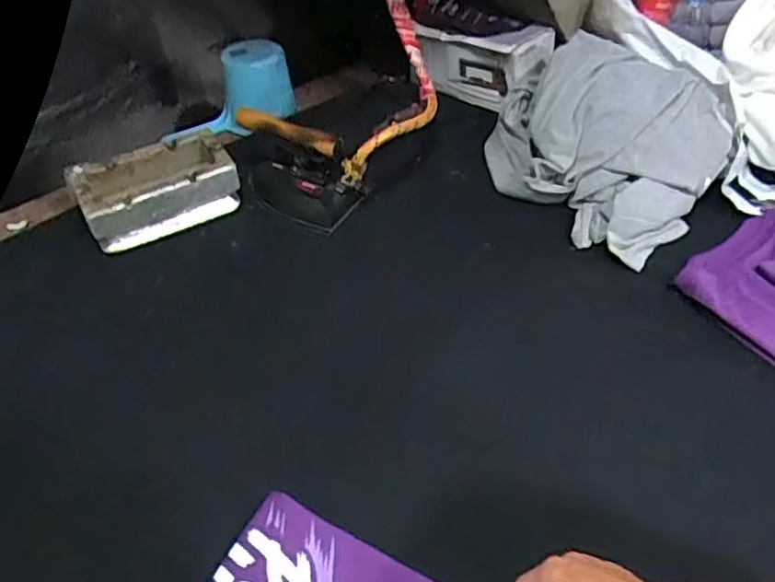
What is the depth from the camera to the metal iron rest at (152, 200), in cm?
99.7
